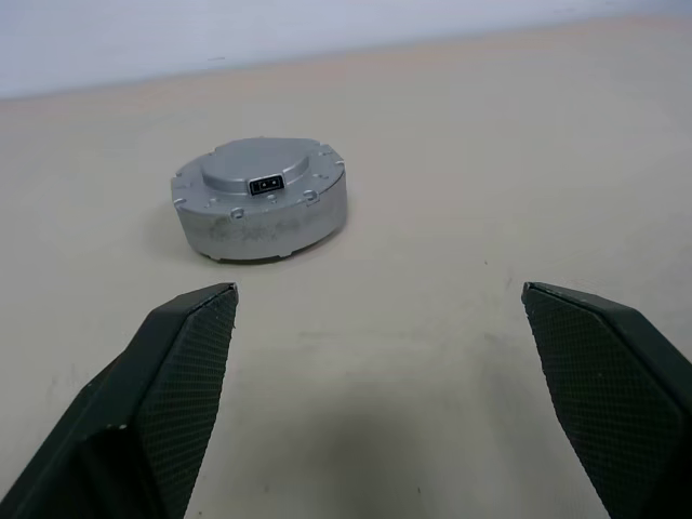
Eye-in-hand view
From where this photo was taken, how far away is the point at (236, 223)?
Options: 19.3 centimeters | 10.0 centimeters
19.3 centimeters
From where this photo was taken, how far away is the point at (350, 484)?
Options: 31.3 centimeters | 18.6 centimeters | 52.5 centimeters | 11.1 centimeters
11.1 centimeters
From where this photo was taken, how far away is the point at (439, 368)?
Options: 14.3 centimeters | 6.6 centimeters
14.3 centimeters
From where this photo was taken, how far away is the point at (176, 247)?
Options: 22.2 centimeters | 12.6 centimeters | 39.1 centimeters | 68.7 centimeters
22.2 centimeters
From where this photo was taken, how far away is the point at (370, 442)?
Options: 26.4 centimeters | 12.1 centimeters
12.1 centimeters
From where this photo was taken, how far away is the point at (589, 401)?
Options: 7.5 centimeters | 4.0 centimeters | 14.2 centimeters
7.5 centimeters
